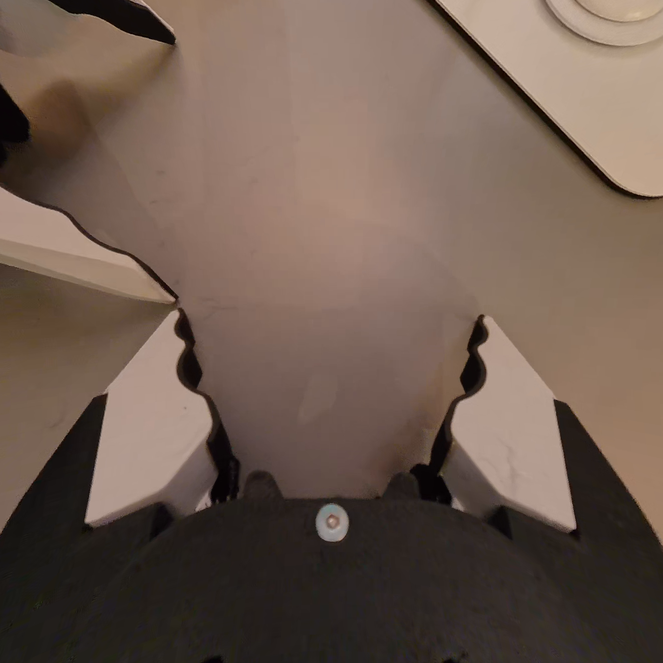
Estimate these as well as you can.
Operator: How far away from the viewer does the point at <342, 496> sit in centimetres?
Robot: About 13 cm.
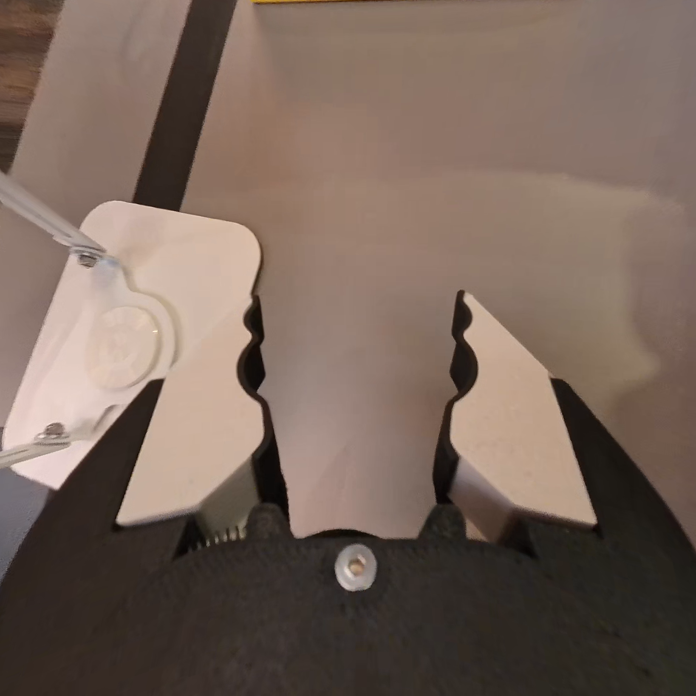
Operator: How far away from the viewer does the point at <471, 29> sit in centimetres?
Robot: About 24 cm.
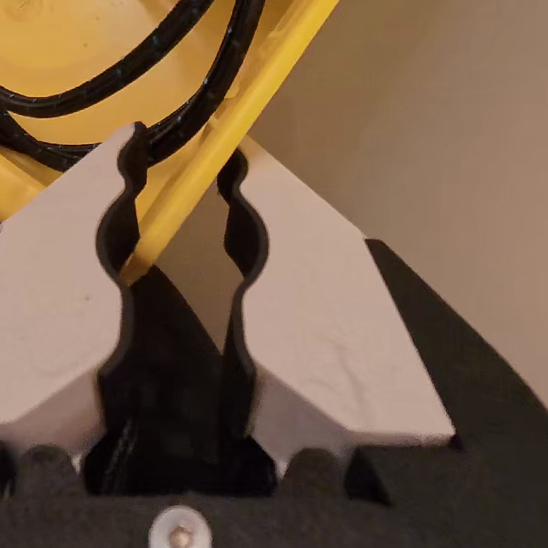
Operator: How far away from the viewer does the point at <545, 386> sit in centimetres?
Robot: About 24 cm.
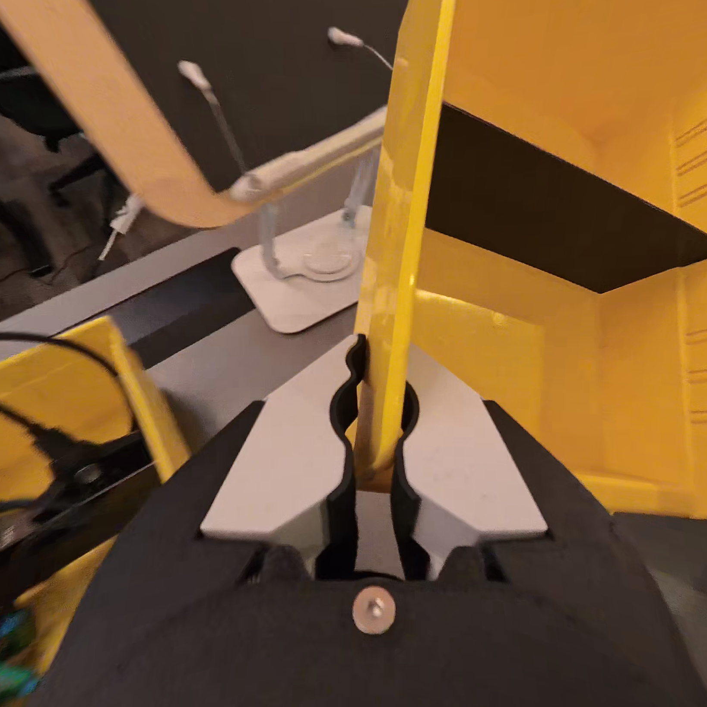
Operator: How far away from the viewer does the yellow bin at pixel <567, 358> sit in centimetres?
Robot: About 22 cm.
